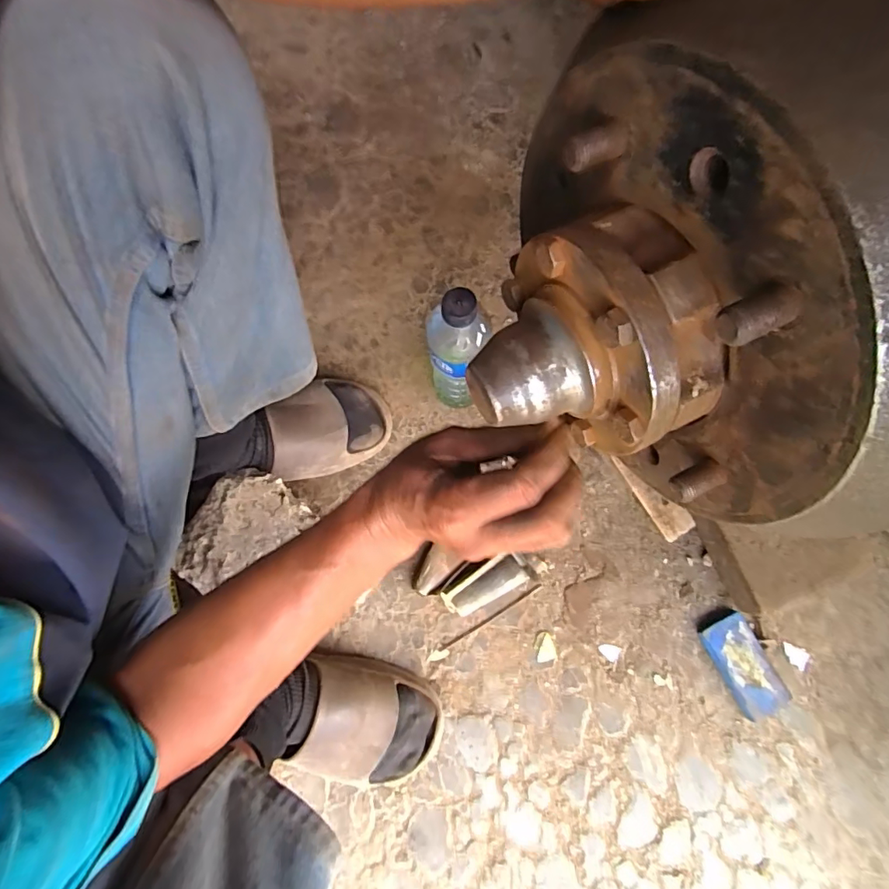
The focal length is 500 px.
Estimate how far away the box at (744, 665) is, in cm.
58.7
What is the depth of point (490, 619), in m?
0.619
